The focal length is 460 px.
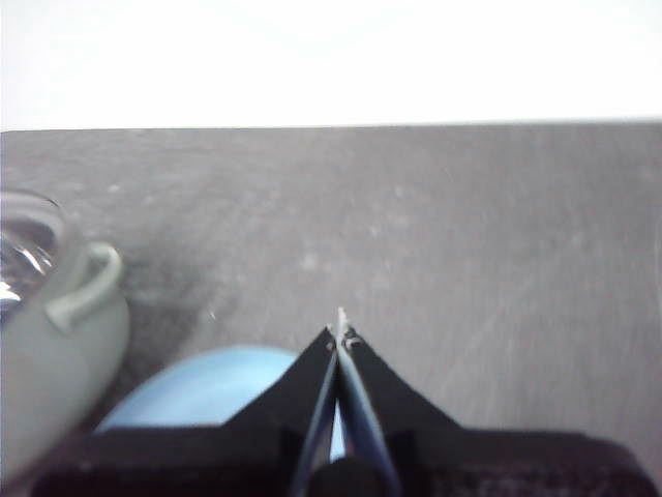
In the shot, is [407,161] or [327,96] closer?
[407,161]

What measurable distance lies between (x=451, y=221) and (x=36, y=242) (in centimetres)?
41.2

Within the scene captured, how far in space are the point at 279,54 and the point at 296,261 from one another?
37.4cm

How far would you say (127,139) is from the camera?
0.829 m

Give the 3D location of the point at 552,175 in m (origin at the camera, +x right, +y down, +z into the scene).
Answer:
(0.258, -0.086, 0.566)

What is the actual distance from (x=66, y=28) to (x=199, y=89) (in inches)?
9.17

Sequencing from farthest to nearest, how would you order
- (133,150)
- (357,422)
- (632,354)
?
(133,150) > (632,354) > (357,422)

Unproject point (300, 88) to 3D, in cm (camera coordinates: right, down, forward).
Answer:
(-6.1, -25.1, 73.8)

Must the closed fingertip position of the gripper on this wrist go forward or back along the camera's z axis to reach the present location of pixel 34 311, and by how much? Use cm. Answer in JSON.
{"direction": "forward", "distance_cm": 17.2}

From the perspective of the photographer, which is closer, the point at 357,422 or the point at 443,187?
the point at 357,422

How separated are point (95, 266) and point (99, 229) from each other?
277mm

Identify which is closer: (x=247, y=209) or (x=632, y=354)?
(x=632, y=354)

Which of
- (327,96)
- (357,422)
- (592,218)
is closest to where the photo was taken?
(357,422)

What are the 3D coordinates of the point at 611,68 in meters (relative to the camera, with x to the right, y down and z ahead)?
(0.359, -0.235, 0.617)

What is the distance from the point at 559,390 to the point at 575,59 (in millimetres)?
474

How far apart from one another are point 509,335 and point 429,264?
0.365 ft

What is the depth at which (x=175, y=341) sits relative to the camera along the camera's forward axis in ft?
1.431

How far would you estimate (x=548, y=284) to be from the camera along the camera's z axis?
0.429m

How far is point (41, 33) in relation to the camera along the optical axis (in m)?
0.780

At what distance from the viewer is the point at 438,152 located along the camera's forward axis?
2.130ft

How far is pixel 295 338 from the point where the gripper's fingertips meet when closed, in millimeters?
295

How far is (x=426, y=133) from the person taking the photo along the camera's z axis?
701 mm

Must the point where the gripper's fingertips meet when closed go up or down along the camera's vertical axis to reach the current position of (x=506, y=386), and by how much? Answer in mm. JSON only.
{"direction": "down", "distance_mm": 80}

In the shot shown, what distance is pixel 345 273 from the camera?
478 millimetres

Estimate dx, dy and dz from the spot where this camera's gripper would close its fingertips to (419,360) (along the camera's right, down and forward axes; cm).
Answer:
(6.6, 6.7, 24.9)

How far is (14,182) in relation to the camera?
29.35 inches

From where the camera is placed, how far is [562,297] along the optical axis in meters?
0.415
